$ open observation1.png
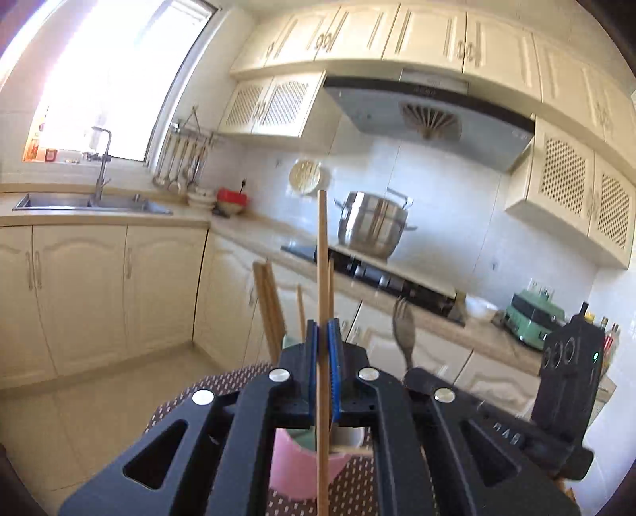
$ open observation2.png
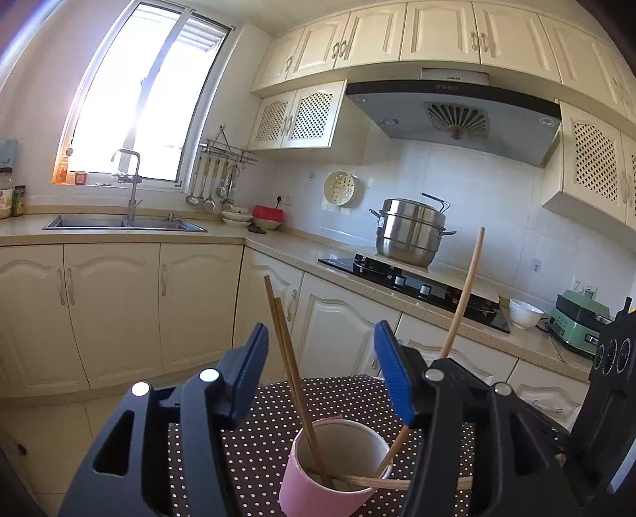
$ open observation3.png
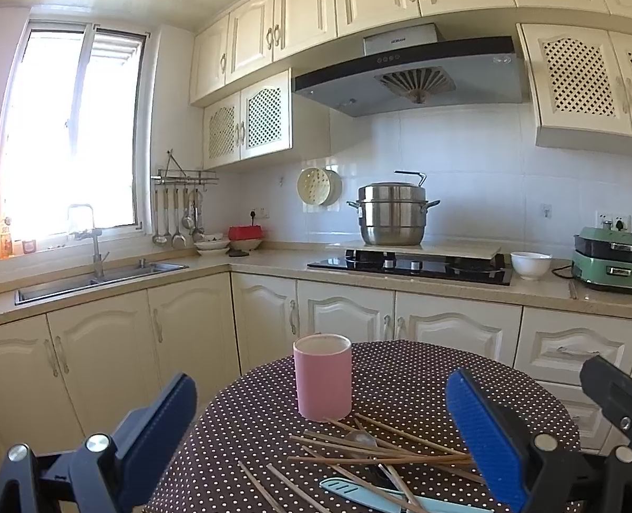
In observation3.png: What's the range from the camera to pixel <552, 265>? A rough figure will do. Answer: 1.11 meters
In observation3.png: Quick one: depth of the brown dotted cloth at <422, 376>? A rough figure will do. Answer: 0.54 meters
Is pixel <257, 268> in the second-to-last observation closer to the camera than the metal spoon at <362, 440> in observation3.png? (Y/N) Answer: N
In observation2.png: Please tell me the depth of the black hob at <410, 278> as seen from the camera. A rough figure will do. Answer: 0.89 meters
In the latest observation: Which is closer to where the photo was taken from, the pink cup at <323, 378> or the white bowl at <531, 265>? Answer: the pink cup
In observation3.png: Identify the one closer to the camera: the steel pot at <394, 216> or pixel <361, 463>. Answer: pixel <361, 463>
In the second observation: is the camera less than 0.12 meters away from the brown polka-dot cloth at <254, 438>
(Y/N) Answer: N
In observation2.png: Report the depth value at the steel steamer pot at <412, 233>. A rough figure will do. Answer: 0.90 meters
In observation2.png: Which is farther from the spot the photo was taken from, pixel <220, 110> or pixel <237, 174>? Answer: pixel <237, 174>
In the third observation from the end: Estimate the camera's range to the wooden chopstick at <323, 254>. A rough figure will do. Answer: 0.15 meters
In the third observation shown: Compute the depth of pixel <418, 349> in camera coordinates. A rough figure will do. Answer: 0.66 meters
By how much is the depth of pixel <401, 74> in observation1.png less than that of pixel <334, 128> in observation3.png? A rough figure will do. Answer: 0.91 meters
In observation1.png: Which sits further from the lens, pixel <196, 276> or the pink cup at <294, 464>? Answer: pixel <196, 276>
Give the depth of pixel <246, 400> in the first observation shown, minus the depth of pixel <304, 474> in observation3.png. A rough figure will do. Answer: -0.25 meters
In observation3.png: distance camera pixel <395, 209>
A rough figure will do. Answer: 1.21 meters
